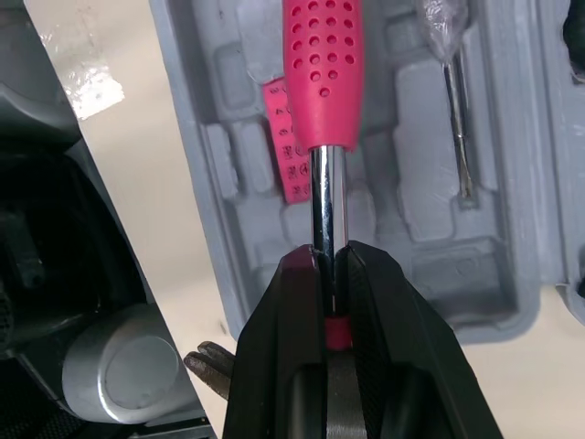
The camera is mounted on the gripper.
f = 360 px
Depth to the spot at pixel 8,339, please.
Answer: 24 cm
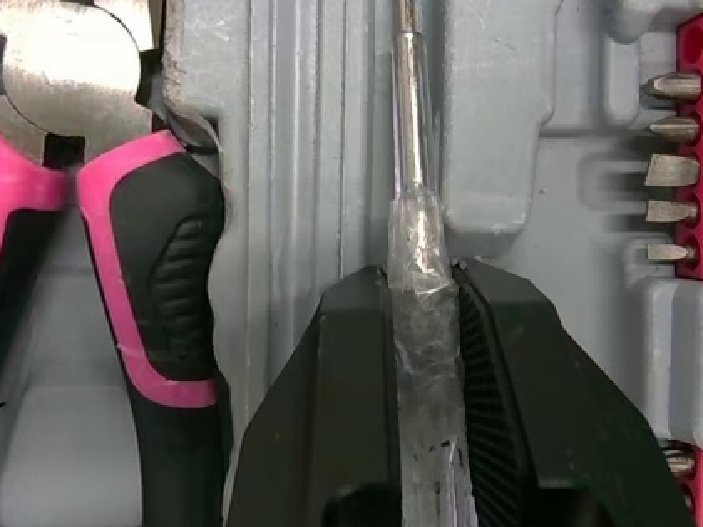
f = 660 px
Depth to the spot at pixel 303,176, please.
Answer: 11 cm
